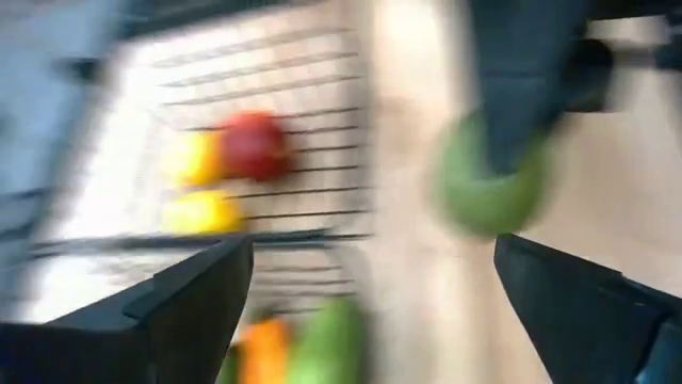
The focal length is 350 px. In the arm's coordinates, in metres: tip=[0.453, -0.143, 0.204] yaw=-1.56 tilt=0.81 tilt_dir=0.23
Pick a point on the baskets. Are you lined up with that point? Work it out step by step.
Baskets: at (266, 160)
Going straight down, the gripper lands at: (411, 319)
Offset right in the image ≈ -0.125 m
Offset up in the image ≈ 0.146 m
Image right, in the arm's axes = (cos(yaw), sin(yaw)) = (cos(-1.56), sin(-1.56)) = (0.011, -1.000)
Image up, in the arm's axes = (-sin(yaw), cos(yaw)) = (1.000, 0.011)
Move = offset right × image right + offset up × image up = -0.125 × (0.011, -1.000) + 0.146 × (1.000, 0.011) = (0.145, 0.127) m
New position = tip + move = (0.453, -0.143) + (0.145, 0.127) = (0.598, -0.016) m
Distance to move = √(0.145² + 0.127²) = 0.193 m
Lined up (within 0.02 m)? 0.193 ≥ 0.02, so no
